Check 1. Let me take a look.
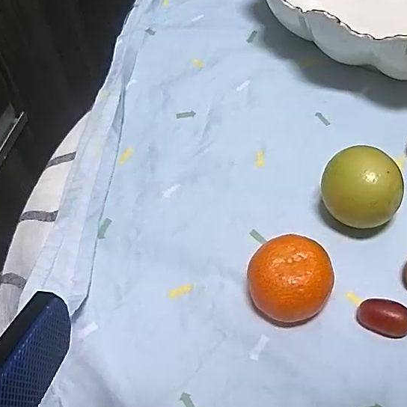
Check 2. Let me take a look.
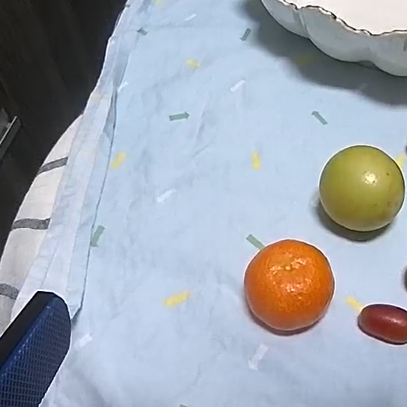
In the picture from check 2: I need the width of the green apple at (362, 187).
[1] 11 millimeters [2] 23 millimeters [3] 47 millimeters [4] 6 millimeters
3
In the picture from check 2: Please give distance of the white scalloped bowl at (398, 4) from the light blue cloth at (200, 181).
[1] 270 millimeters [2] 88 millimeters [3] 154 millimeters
1
